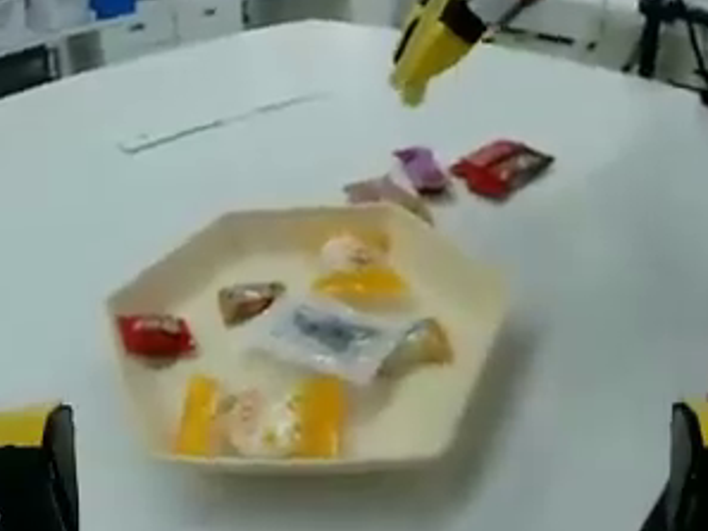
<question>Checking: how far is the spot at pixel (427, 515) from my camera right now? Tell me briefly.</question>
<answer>Roughly 7.7 in.</answer>
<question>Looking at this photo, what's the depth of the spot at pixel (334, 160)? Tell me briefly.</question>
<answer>Around 19.3 in.</answer>
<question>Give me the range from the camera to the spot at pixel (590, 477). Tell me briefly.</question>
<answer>About 7.9 in.</answer>
